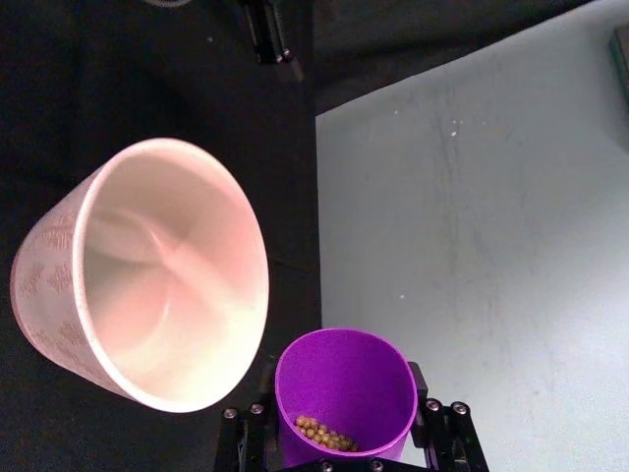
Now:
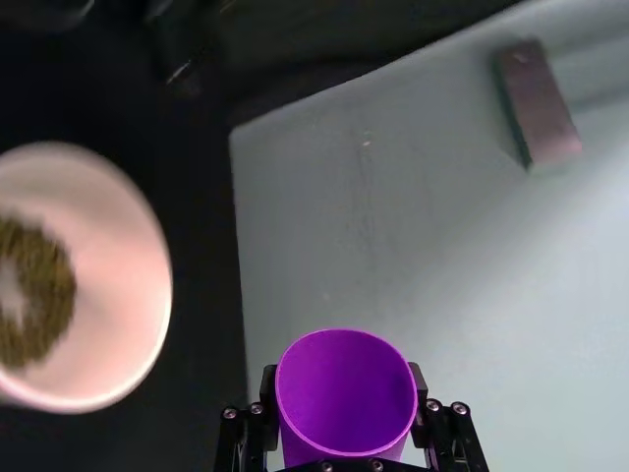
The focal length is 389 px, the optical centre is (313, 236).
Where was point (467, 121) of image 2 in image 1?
[577, 111]
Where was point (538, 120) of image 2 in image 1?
out of view
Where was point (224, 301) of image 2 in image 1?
[305, 297]
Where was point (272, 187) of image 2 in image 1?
[351, 177]
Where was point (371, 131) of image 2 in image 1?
[461, 121]
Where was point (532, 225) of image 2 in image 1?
out of view
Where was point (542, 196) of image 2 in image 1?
out of view
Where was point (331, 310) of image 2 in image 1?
[407, 309]
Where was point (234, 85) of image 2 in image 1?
[318, 71]
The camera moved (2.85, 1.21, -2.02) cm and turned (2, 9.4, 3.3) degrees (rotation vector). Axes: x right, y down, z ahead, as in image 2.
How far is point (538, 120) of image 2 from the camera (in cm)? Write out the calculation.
Same point in image 1: out of view, so can't triangulate
Estimated depth ≈ 74.1 cm
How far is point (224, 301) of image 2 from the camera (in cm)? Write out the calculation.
Same point in image 1: (305, 297)
Lens distortion: small
With the camera's turn undone = (305, 297) rotated by (-2, -9.4, -3.3) degrees = (244, 314)
Disparity in x = 244 - 224 = 20 px
Pixels from centre = 244 - 313 = -69 px
Depth = (focal length × move right - pixels from centre × move ahead) / disparity = (389 × 2.85 - (-69) × (-2.02)) / 20 = (1108.65 - 139.38) / 20 = 969.27 / 20 = 48.5 cm
